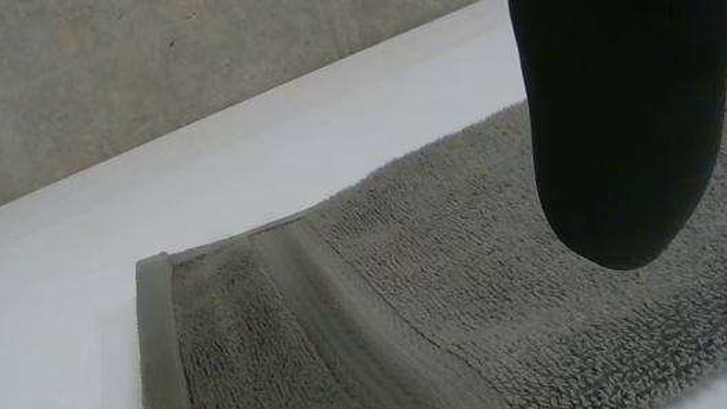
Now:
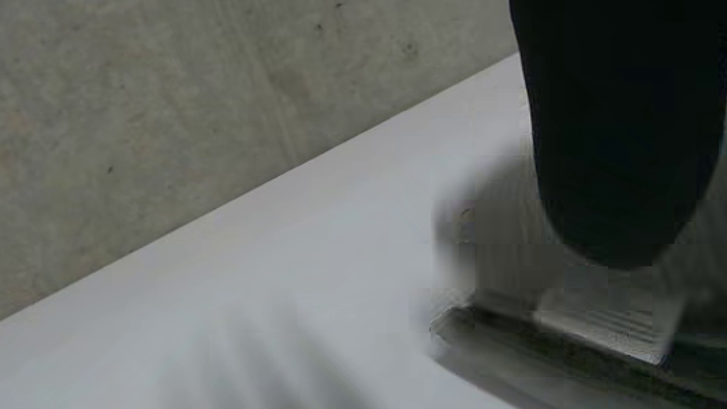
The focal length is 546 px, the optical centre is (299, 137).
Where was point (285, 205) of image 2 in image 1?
[340, 85]
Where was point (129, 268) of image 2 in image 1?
[188, 135]
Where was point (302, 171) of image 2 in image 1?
[353, 59]
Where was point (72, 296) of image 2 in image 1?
[135, 157]
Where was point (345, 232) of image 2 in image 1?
[404, 102]
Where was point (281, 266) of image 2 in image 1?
[343, 129]
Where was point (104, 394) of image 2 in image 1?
[186, 219]
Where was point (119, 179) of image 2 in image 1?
[179, 54]
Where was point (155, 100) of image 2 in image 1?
out of view
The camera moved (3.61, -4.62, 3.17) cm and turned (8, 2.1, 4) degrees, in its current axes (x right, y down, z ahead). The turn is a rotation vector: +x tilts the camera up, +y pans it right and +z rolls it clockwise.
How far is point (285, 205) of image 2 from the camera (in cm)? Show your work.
In image 1: (340, 85)
Lens distortion: small
Corrected for the turn = (340, 85) rotated by (-8, -2.1, -4) degrees = (319, 159)
Shift in y = 159 − 205 = -46 px
Pixels from centre = 159 − 137 = 22 px
Depth = (focal length × move down − pixels from centre × move ahead) ÷ shift = (546 × (-4.62) − 22 × 3.17) ÷ (-46) = (-2522.52 − 69.74) ÷ (-46) = -2592.26 ÷ (-46) = 56.4 cm
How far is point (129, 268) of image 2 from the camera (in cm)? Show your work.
In image 1: (188, 135)
Lens distortion: small
Corrected for the turn = (188, 135) rotated by (-8, -2.1, -4) degrees = (169, 221)
Shift in y = 221 − 268 = -47 px
Pixels from centre = 221 − 137 = 84 px
Depth = (focal length × move down − pixels from centre × move ahead) ÷ shift = (546 × (-4.62) − 84 × 3.17) ÷ (-47) = (-2522.52 − 266.28) ÷ (-47) = -2788.8 ÷ (-47) = 59.3 cm
